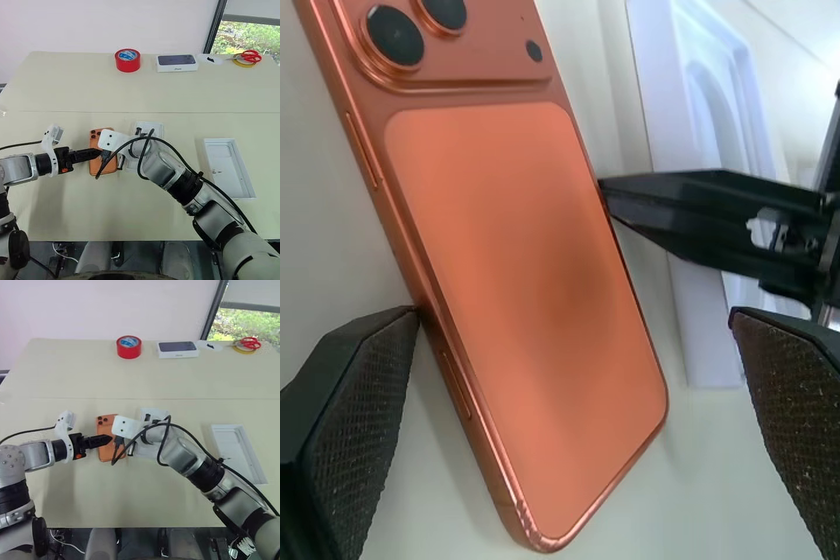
- the phone at (510,291) observed depth: 4.1 in
- camera depth of the surface at (377,243): 3.7 in
- the surface at (292,424)/the surface at (363,180) farther from lens: the surface at (363,180)
- estimated depth of the surface at (432,376): 3.8 in
- 3D dist the surface at (357,246) to the phone at (510,291): 1.3 in
- 3D dist the surface at (377,243) to the surface at (363,180): 0.5 in
